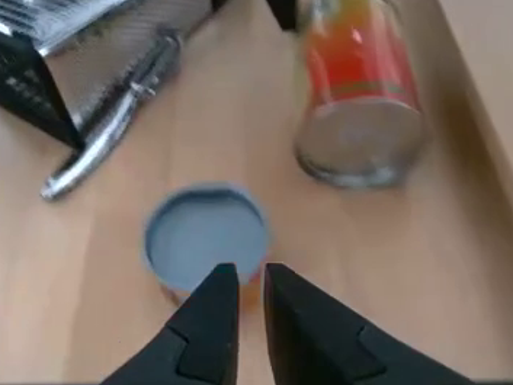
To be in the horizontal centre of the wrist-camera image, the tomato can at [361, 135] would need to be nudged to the left.
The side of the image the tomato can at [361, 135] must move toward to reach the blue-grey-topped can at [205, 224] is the left.
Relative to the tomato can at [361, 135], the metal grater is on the left in the image.
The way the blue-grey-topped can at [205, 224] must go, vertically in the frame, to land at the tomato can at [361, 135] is up.
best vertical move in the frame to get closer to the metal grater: up
